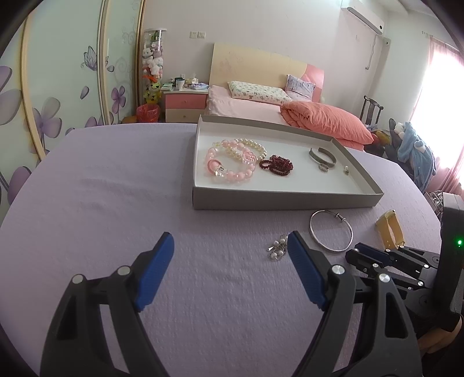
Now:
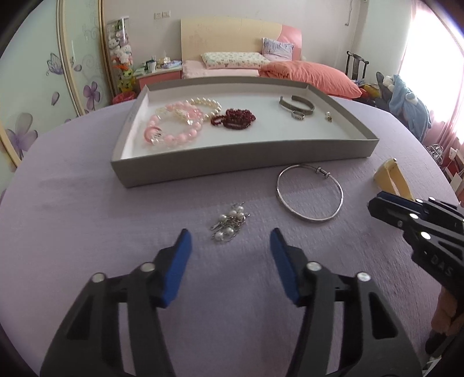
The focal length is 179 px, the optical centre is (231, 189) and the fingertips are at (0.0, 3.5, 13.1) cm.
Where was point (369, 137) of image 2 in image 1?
[376, 191]
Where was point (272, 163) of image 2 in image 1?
[306, 207]
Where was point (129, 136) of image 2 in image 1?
[195, 164]
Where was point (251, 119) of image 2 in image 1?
[290, 168]
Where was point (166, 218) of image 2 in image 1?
[232, 239]
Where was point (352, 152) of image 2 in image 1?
[362, 203]
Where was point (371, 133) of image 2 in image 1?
[378, 188]
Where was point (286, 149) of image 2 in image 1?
[317, 198]
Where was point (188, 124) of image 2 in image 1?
[243, 163]
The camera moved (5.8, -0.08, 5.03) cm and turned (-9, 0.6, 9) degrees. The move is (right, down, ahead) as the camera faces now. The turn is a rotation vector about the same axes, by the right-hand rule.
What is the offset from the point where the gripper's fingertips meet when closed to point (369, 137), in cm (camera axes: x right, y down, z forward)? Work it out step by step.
Match in image 1: (376, 191)
Lens distortion: too large to triangulate
Estimated depth ≈ 20.0 cm
Right of the camera ≈ 20.7 cm
Down from the camera ≈ -7.8 cm
From the fingertips = (right, down, depth) - fingertips = (20.7, -7.8, 20.0) - (0.0, 3.5, 13.1) = (20.7, -11.3, 6.9) cm
Between the fingers? no
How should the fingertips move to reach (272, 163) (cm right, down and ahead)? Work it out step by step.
Match in image 1: (306, 207)
Lens distortion: too large to triangulate
Estimated depth ≈ 17.0 cm
Right of the camera ≈ 4.0 cm
Down from the camera ≈ -2.6 cm
From the fingertips = (right, down, depth) - fingertips = (4.0, -2.6, 17.0) - (0.0, 3.5, 13.1) = (4.0, -6.1, 3.9) cm
Between the fingers? no
